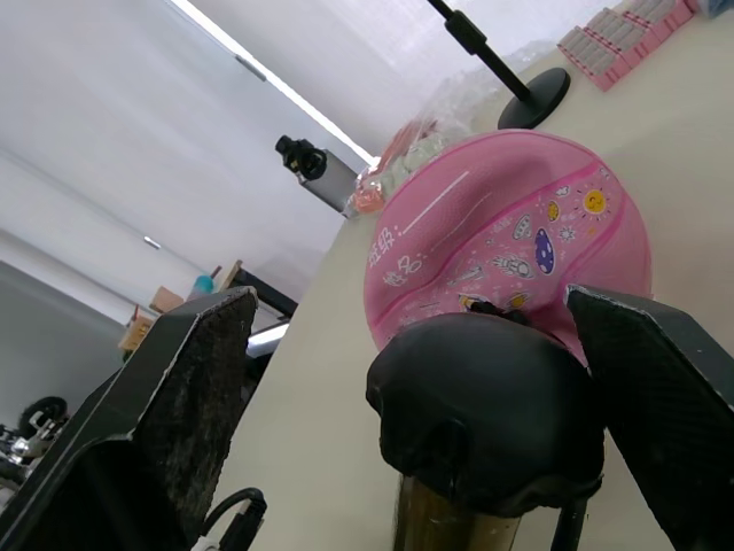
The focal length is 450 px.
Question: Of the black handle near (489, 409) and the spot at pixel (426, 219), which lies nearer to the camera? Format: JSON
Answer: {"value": "black handle near (489, 409)"}

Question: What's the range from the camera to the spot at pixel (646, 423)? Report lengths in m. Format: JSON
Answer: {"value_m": 0.07}

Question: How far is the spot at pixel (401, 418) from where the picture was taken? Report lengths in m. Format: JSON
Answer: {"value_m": 0.07}

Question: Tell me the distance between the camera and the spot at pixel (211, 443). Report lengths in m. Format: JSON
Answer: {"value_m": 0.07}

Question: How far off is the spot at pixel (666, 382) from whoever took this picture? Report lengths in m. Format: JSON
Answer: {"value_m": 0.07}

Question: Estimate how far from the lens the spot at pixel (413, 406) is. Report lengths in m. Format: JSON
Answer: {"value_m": 0.07}

